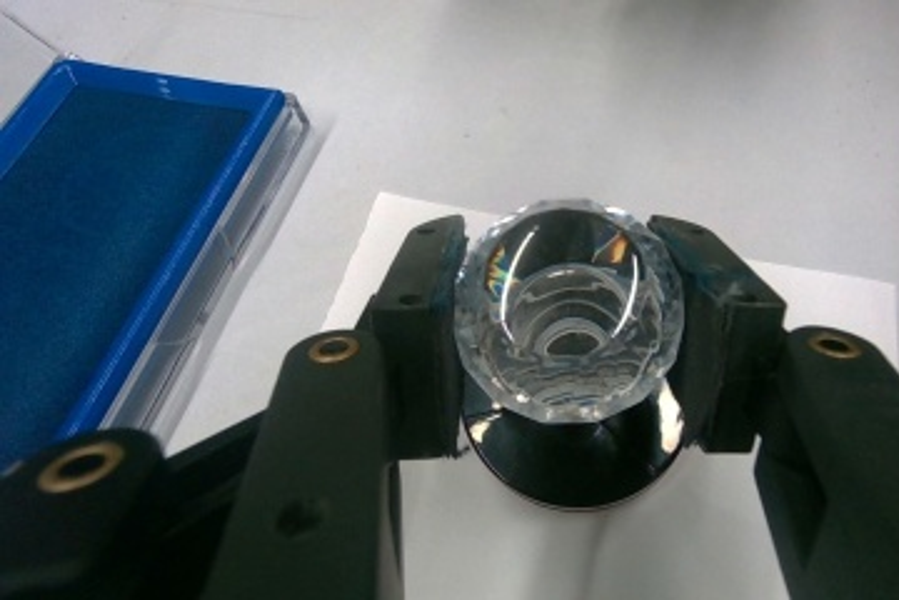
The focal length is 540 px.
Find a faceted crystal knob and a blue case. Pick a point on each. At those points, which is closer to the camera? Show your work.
Faceted crystal knob: at (568, 283), depth ≈ 9.0 cm
Blue case: at (146, 156), depth ≈ 16.2 cm
Comparison: 9.0 < 16.2
Closer: faceted crystal knob
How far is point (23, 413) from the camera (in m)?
0.13
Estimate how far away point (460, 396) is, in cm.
9.2
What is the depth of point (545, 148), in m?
0.17
